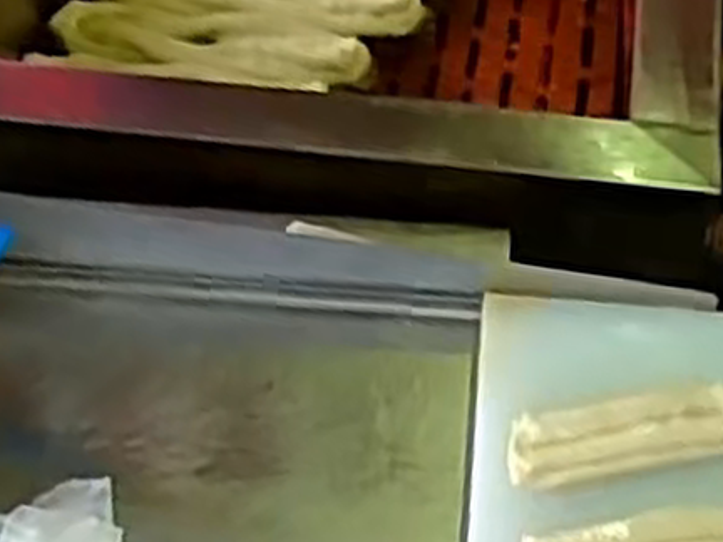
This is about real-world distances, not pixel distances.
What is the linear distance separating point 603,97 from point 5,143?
0.456m

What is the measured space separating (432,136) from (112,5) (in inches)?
13.59

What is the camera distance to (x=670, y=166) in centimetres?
78.4

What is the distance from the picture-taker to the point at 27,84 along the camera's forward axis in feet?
2.690

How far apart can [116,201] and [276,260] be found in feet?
0.537

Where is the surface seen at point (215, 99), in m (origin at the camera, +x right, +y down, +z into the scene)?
(-0.090, -0.106, 0.817)

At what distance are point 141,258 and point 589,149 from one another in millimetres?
278

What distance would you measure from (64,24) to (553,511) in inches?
24.24

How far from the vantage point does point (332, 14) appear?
103.2 centimetres

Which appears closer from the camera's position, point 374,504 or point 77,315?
point 374,504

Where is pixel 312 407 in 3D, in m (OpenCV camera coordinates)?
(-0.024, 0.067, 0.658)

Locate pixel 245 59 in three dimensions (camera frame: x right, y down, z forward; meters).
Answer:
(-0.087, -0.159, 0.994)

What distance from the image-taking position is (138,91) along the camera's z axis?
823 millimetres

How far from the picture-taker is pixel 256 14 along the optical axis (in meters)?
1.022

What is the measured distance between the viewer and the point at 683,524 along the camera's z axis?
1.950ft

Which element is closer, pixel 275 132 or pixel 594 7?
pixel 275 132

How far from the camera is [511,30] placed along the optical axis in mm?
1045

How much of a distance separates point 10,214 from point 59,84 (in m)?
0.159

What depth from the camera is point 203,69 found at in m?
0.987

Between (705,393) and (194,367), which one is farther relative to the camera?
(194,367)

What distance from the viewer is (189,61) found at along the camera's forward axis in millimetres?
991

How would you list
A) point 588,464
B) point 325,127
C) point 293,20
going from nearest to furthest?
point 588,464 → point 325,127 → point 293,20

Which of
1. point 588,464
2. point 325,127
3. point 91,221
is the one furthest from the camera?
point 325,127
